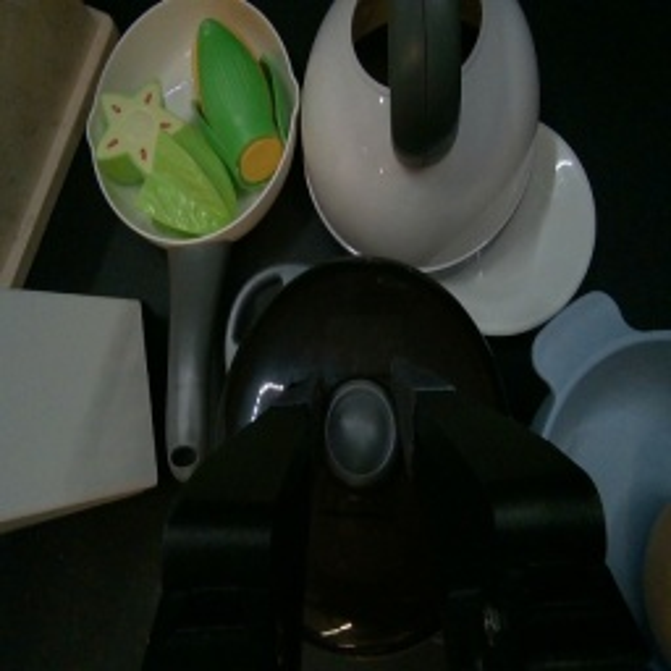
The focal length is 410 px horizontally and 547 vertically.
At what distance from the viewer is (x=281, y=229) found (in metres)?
0.24

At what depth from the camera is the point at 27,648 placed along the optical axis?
8.86 inches

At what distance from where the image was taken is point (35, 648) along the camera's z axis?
225mm
